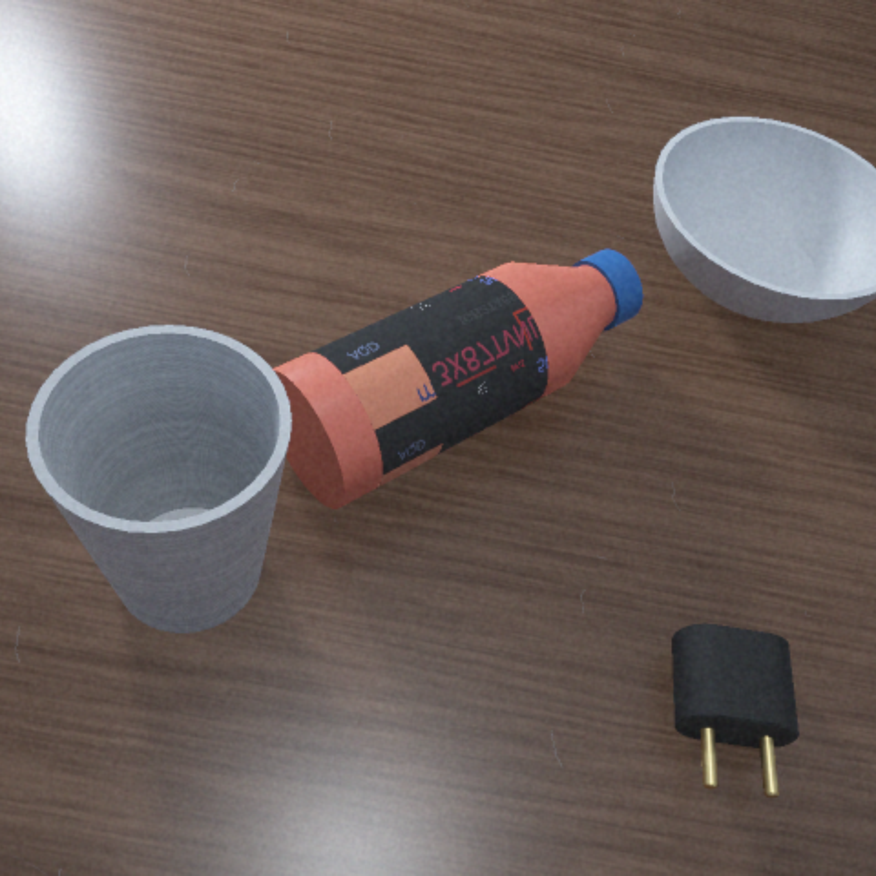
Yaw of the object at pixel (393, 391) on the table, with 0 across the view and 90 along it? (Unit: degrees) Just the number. 36
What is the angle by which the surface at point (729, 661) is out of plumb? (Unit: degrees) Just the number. 90
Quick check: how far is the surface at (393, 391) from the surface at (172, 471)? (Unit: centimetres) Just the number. 7.7
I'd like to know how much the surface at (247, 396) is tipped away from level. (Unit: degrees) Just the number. 83
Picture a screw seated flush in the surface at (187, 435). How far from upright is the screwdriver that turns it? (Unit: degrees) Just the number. 83
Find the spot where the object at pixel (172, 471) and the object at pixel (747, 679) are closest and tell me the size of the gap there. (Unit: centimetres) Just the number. 13.7
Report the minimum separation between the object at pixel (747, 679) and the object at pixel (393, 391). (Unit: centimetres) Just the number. 9.6
